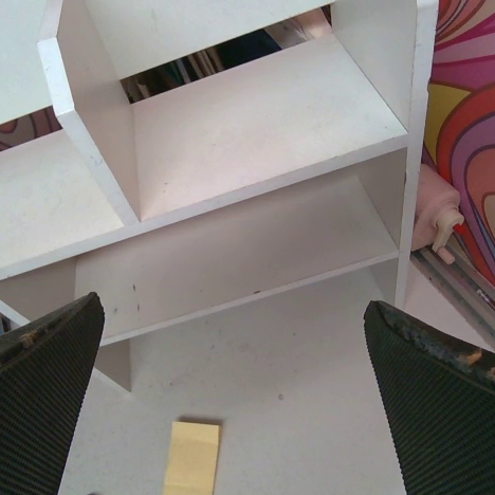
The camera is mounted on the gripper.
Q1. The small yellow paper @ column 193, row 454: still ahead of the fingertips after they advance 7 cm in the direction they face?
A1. No.

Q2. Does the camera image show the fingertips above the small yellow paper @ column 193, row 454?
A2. Yes.

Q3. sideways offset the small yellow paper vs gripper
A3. 4.4 cm left.

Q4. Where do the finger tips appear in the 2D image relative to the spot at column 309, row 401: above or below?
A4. Above.

